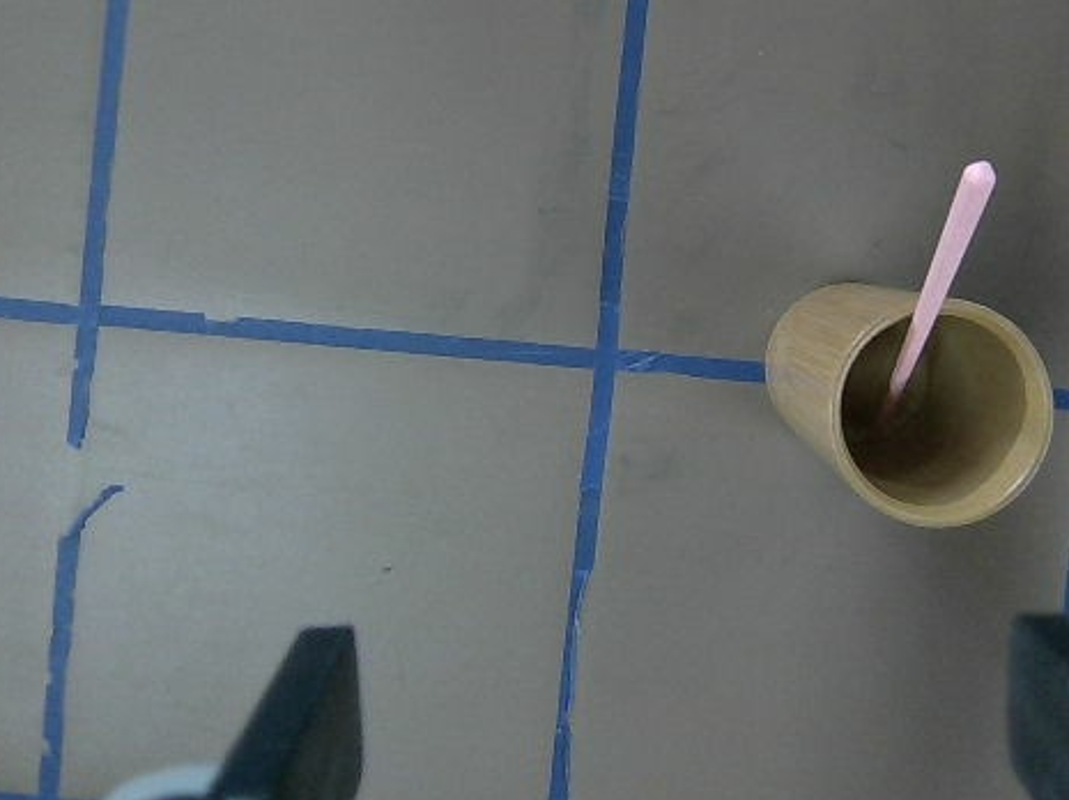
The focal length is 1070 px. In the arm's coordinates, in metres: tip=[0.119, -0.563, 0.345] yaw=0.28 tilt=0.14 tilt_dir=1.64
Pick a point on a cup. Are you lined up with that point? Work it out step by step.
Cup: pixel (957, 451)
Where the gripper would land: (611, 405)
Offset right in the picture ~ 0.138 m
Offset up in the picture ~ -0.014 m
Picture right, in the arm's axes = (cos(yaw), sin(yaw)) = (cos(0.28), sin(0.28)) = (0.961, 0.276)
Picture up, in the arm's axes = (-sin(yaw), cos(yaw)) = (-0.276, 0.961)
Move = offset right * picture right + offset up * picture up = 0.138 * (0.961, 0.276) + (-0.014) * (-0.276, 0.961) = (0.136, 0.025) m
New position = tip + move = (0.119, -0.563) + (0.136, 0.025) = (0.255, -0.538) m
Distance to move = sqrt(0.136**2 + 0.025**2) = 0.138 m
Lined up (within 0.02 m)? 0.138 >= 0.02, so no
